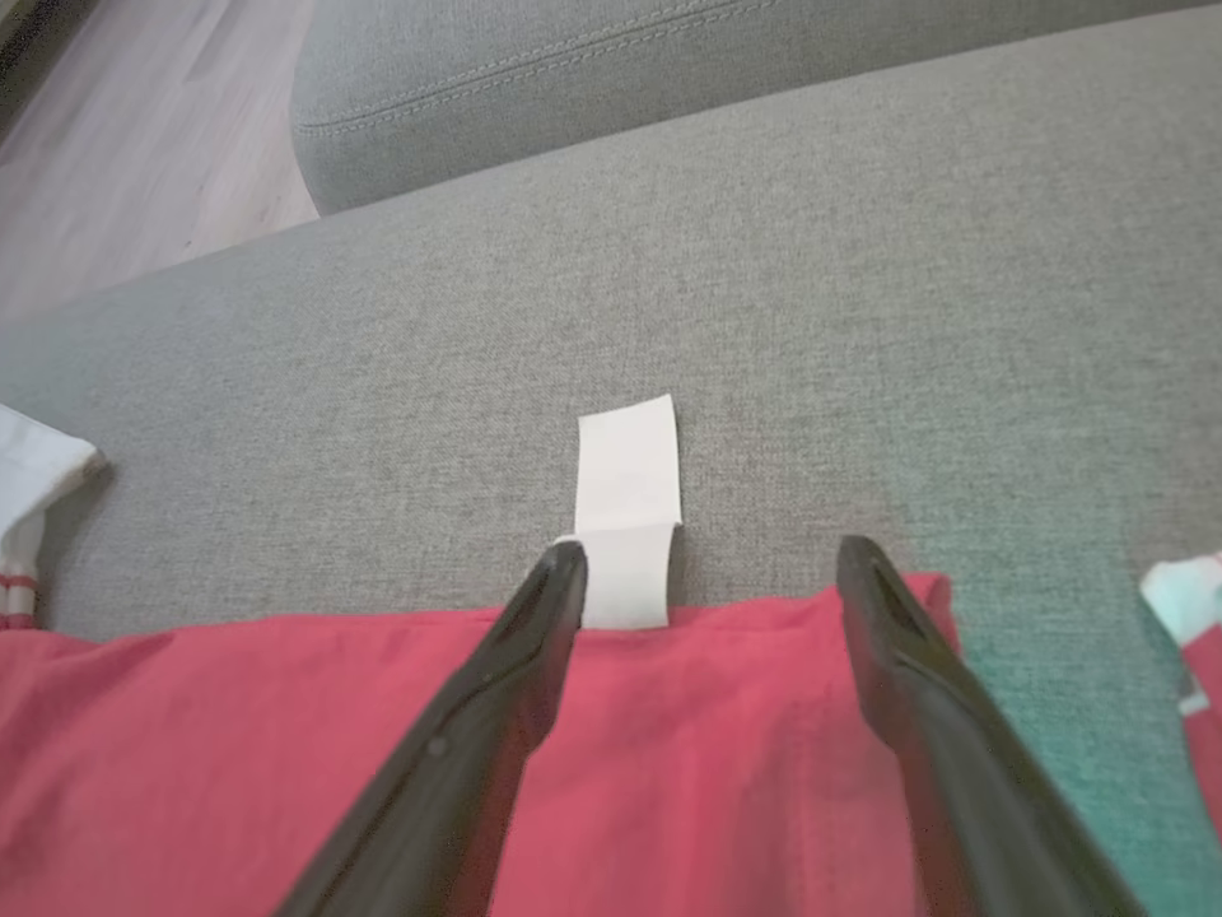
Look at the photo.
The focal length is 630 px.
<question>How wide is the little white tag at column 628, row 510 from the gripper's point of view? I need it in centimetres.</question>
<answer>approximately 2.5 centimetres</answer>
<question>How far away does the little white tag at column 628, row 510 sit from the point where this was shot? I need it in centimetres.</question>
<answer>approximately 14.2 centimetres</answer>
